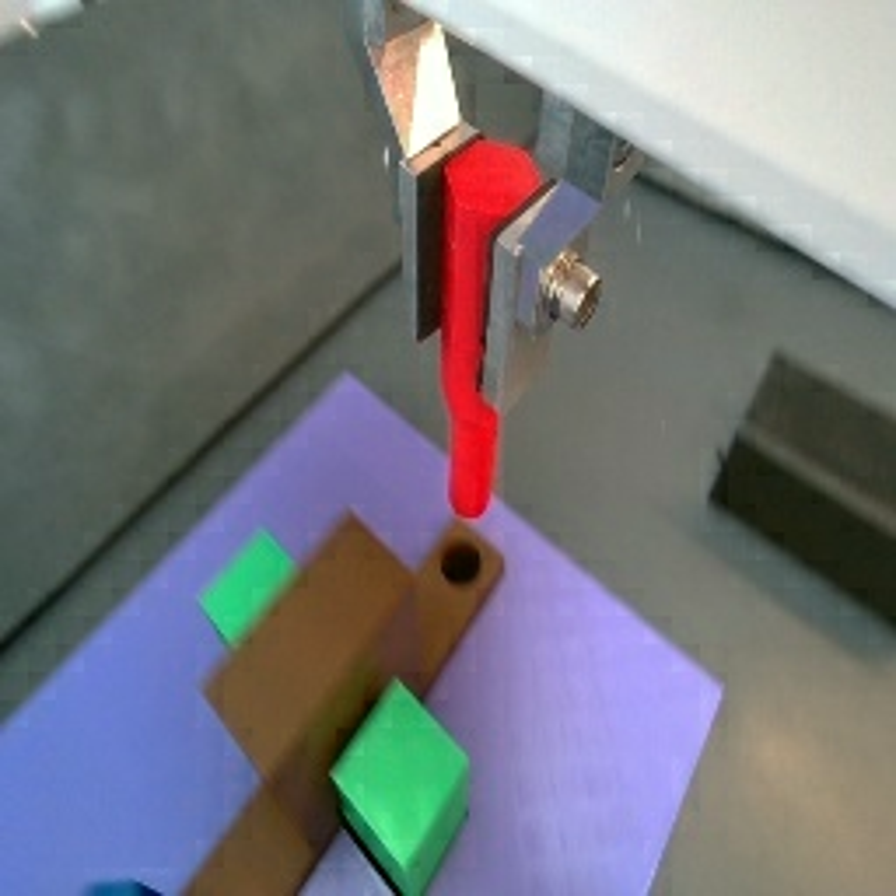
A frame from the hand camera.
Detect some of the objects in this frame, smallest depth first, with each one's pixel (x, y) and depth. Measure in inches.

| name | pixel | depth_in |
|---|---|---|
| brown wooden block | [306, 677] | 6.1 |
| green block | [400, 782] | 6.4 |
| brown wooden block | [264, 852] | 7.6 |
| green block | [260, 572] | 7.8 |
| purple board | [582, 729] | 8.8 |
| brown wooden block | [463, 568] | 10.6 |
| black rectangular block | [810, 463] | 13.7 |

